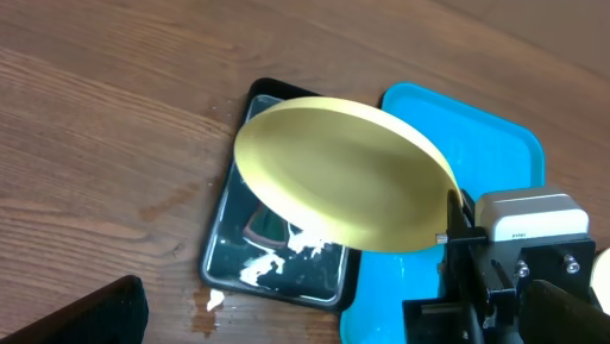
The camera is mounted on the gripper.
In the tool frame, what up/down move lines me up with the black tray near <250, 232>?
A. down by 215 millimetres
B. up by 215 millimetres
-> A
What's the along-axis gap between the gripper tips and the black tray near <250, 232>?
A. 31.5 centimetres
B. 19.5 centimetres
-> A
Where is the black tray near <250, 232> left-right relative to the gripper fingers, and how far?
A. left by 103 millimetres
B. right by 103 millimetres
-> A
